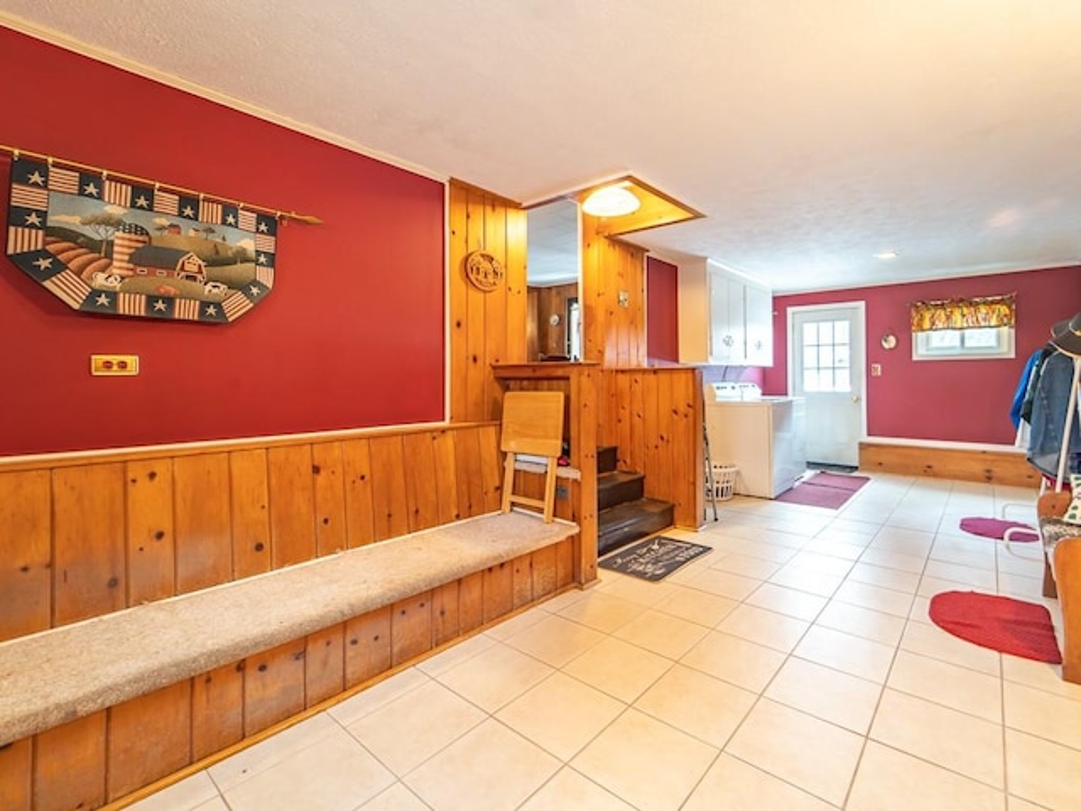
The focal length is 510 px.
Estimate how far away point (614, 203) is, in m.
3.295
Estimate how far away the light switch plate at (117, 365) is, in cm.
193.9
